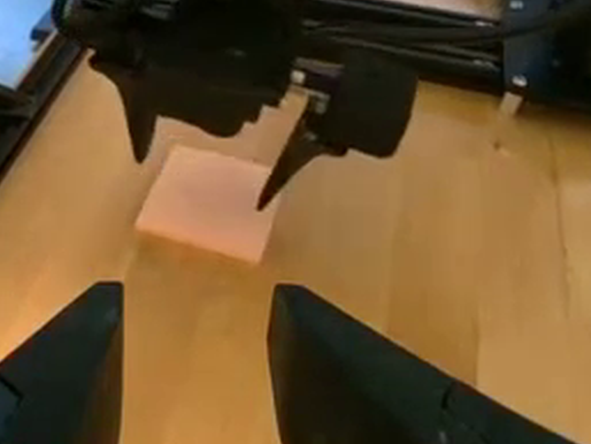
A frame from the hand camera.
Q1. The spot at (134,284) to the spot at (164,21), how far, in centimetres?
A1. Roughly 14.6 cm.

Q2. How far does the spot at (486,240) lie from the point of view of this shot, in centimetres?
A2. Roughly 47.4 cm.

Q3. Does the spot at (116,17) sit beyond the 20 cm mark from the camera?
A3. Yes.

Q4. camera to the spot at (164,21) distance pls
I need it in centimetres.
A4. Roughly 34.1 cm.

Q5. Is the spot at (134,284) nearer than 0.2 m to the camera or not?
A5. No.

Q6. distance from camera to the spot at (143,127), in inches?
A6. Roughly 16.5 in.

